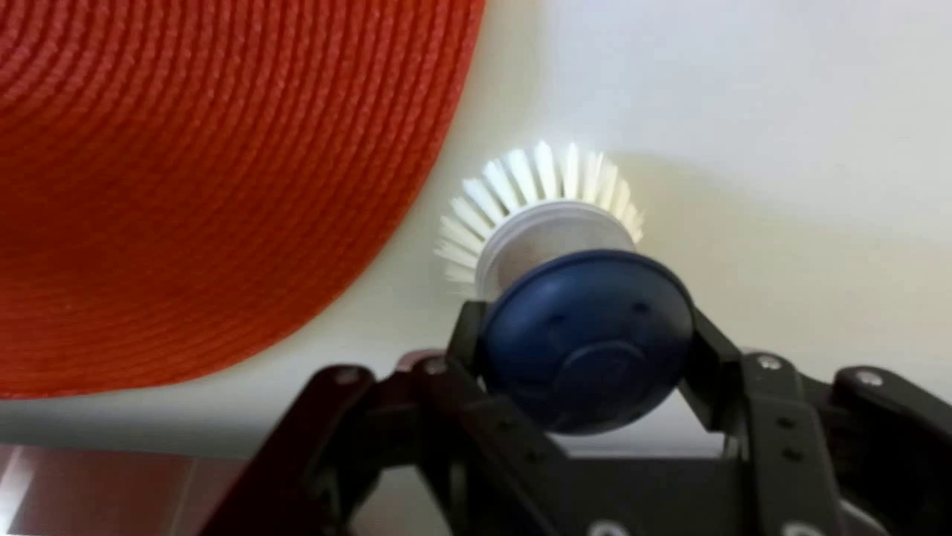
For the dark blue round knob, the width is 2.1 in.
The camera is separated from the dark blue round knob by 5.1 in.
